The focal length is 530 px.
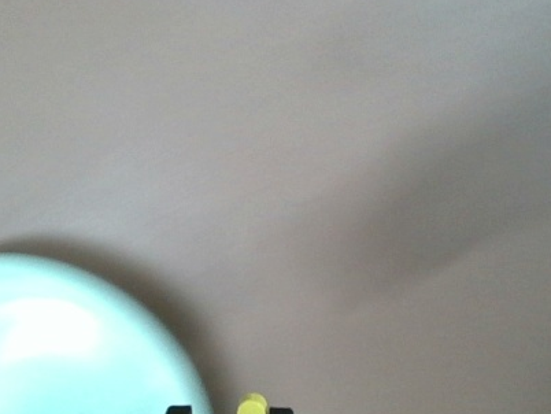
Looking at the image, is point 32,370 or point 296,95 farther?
point 32,370

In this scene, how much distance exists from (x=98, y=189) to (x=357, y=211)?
0.132m

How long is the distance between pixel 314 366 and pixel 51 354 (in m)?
0.143

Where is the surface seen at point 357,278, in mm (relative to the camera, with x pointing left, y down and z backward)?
(-41, 37, -268)

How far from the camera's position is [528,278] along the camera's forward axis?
0.861 ft

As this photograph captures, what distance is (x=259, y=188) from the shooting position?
26.6 cm

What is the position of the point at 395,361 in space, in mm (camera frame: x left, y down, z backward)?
(-63, 81, -273)

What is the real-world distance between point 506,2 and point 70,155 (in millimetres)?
218

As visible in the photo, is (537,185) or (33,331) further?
(33,331)

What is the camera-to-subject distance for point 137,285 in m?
0.276

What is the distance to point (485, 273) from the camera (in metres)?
0.264

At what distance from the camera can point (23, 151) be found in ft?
0.891

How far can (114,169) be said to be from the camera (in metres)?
0.269

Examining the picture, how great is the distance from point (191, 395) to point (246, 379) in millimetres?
34

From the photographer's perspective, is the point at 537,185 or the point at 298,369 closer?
the point at 537,185

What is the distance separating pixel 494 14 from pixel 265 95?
4.29 inches

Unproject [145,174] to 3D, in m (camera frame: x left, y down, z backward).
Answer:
(0.065, -0.016, -0.269)

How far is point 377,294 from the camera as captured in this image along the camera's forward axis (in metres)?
0.268

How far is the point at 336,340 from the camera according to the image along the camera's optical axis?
273 mm

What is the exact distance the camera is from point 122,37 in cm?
26.1

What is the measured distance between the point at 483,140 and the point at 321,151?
2.99 inches
